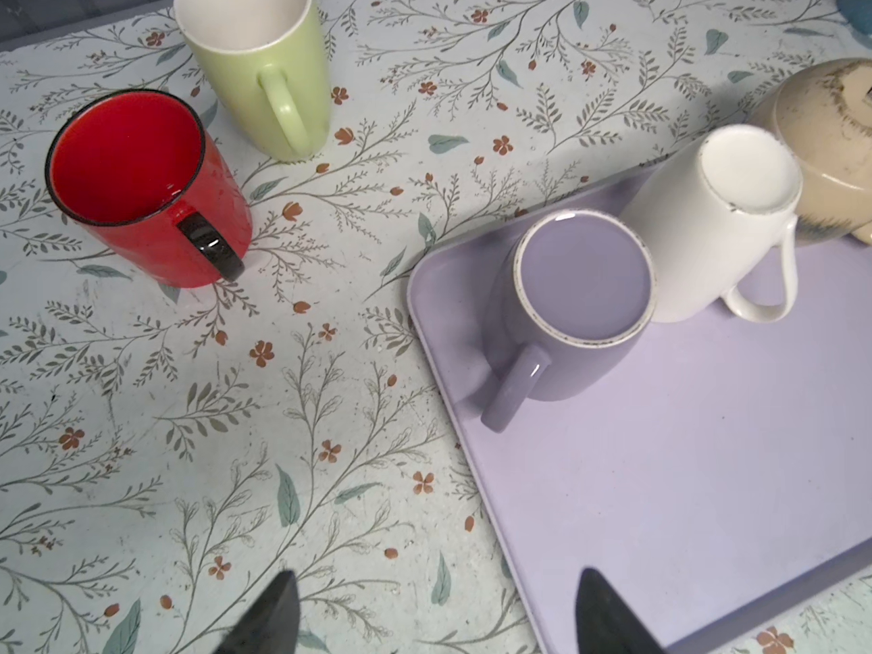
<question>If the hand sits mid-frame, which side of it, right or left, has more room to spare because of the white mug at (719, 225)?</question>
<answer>left</answer>
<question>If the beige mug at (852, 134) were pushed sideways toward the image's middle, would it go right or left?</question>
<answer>left</answer>
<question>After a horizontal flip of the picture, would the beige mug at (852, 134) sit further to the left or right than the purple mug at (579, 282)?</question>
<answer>left</answer>
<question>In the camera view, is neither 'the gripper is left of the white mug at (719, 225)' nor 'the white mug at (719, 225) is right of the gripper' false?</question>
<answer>yes</answer>
